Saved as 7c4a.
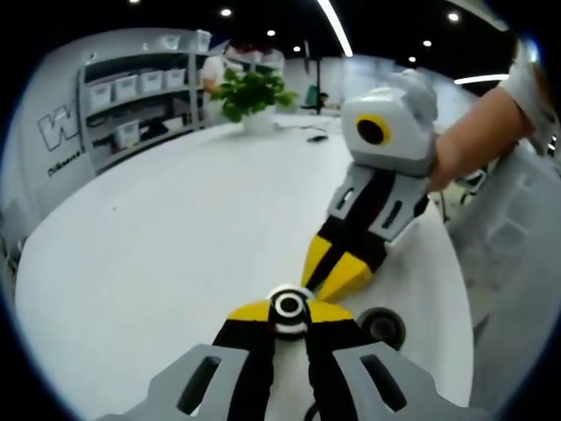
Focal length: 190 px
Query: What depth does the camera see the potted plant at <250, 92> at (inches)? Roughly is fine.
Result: 24
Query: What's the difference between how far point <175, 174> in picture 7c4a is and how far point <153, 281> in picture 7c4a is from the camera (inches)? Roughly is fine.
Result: 10
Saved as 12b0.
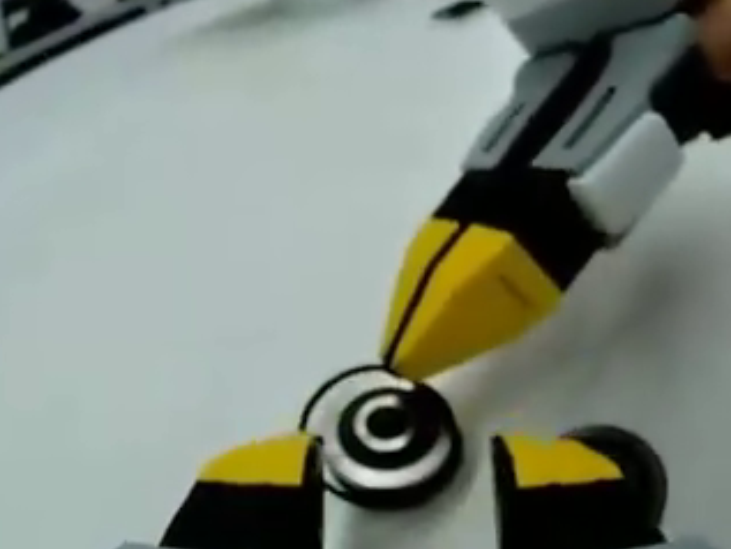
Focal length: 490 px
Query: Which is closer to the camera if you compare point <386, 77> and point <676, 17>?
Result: point <676, 17>
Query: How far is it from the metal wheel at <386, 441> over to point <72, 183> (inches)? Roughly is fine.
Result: 14
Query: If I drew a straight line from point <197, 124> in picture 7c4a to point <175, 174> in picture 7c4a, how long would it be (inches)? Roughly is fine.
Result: 84
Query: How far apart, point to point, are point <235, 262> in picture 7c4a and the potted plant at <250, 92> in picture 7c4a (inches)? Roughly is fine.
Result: 27
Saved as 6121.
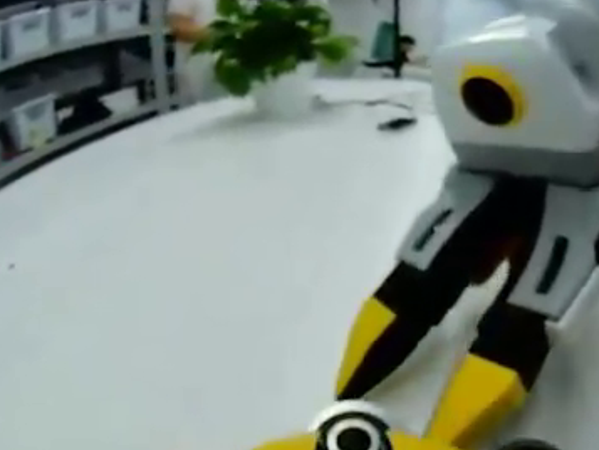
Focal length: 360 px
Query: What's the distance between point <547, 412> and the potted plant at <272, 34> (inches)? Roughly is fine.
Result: 30
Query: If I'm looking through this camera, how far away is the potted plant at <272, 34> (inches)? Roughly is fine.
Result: 26
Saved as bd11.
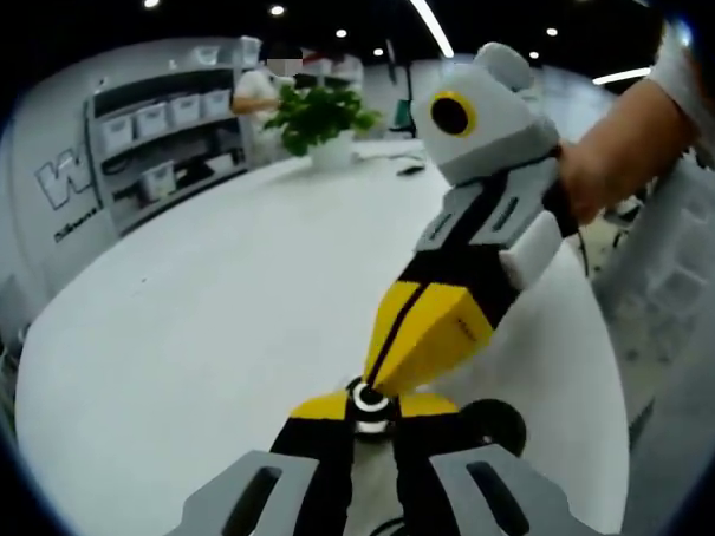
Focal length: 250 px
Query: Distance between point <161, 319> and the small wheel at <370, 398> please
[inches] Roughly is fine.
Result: 10
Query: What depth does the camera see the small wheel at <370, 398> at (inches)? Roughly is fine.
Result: 5
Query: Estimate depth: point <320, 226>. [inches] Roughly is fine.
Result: 14
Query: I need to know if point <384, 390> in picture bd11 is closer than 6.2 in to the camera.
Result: Yep.
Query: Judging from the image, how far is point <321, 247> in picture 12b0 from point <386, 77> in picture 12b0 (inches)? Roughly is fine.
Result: 10
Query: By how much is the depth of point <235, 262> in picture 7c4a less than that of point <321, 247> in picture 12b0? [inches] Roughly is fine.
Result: 3
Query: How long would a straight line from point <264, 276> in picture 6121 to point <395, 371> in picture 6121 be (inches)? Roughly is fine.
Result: 5
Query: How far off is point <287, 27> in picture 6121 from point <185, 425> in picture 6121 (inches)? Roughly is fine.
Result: 29
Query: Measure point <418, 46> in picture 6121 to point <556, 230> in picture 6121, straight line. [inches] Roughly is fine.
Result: 209
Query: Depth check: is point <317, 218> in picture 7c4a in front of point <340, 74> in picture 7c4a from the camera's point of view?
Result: Yep.
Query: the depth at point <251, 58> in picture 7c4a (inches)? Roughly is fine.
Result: 97
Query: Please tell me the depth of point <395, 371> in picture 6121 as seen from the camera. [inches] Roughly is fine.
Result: 6
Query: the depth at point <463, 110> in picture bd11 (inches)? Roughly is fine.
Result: 4
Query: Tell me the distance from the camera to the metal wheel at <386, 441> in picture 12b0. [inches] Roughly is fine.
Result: 6
